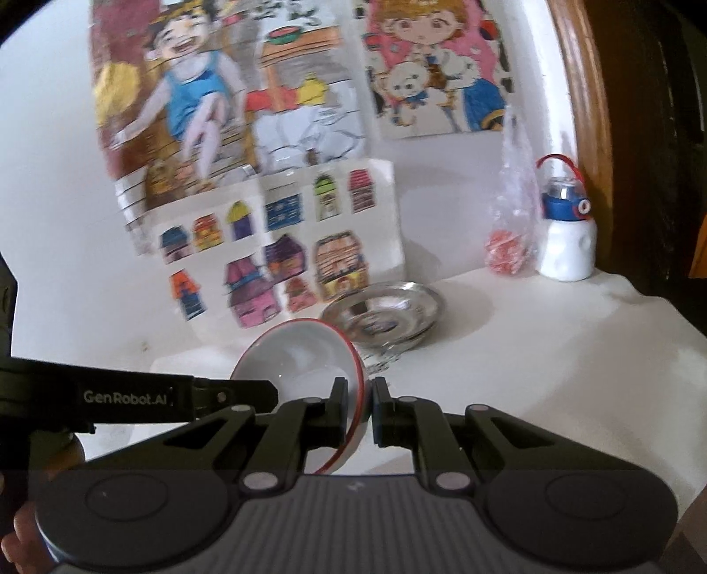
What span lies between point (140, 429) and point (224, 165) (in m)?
0.37

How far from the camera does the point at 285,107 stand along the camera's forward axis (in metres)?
0.38

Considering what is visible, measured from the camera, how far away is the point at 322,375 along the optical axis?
165mm

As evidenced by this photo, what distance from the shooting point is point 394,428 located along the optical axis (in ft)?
0.31

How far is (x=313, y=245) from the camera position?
471mm

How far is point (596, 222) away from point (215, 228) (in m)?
0.62

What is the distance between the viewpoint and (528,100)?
0.44 m

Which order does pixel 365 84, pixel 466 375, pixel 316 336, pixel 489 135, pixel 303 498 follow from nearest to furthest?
pixel 303 498 < pixel 316 336 < pixel 466 375 < pixel 365 84 < pixel 489 135

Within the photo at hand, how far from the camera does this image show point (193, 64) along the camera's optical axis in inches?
12.10

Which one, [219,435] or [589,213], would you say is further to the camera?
[589,213]

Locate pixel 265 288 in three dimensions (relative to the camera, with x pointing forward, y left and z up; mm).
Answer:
(479, 138, 28)

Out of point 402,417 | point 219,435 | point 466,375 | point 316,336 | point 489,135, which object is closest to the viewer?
point 219,435

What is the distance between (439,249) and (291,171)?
10.39 inches

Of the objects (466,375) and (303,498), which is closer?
(303,498)

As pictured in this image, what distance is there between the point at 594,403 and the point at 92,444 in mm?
619

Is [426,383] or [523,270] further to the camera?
[523,270]

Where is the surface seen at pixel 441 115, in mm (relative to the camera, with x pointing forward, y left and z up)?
(426, -127, 292)

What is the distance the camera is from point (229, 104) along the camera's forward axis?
0.35 m

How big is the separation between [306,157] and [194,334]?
322 millimetres

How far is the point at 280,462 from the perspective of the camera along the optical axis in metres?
0.06

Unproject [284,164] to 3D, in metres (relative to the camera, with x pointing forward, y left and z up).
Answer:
(0.410, 0.100, 0.195)

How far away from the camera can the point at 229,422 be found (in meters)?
0.08

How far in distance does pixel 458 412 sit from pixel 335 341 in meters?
0.19
